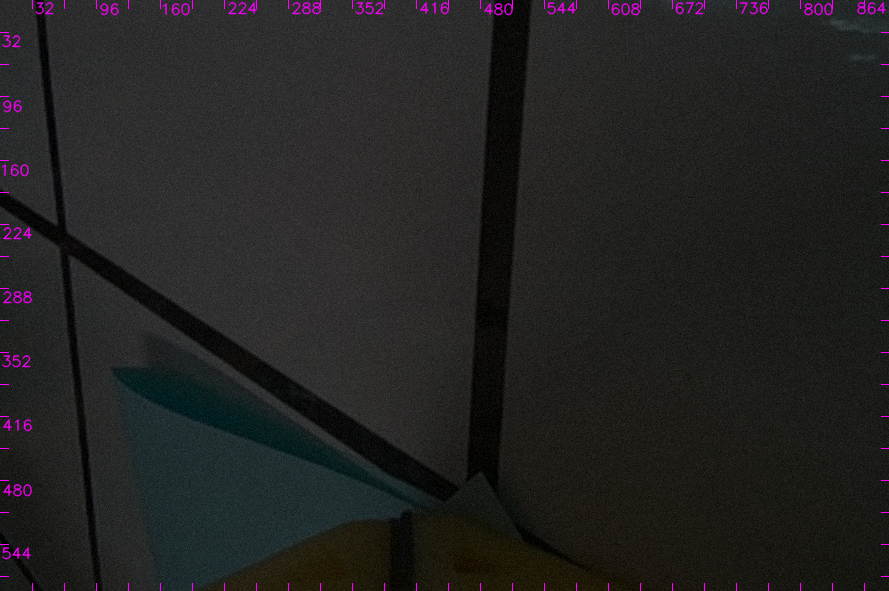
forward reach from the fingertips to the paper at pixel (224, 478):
2.8 centimetres
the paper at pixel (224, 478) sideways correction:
2.4 centimetres to the left
